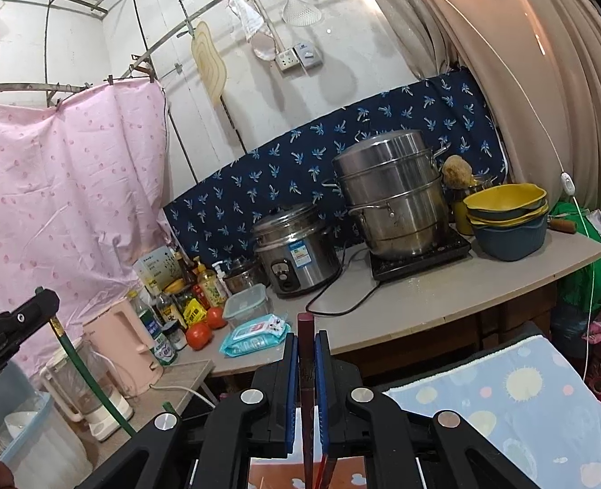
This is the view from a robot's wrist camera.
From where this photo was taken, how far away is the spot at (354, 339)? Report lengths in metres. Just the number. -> 0.548
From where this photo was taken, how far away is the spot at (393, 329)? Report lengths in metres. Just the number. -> 0.524
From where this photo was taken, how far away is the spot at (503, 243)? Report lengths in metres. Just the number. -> 0.531
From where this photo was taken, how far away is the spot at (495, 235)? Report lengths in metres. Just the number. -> 0.538
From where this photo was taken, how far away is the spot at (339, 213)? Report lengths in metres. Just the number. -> 1.091
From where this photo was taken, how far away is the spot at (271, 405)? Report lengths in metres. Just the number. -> 0.069
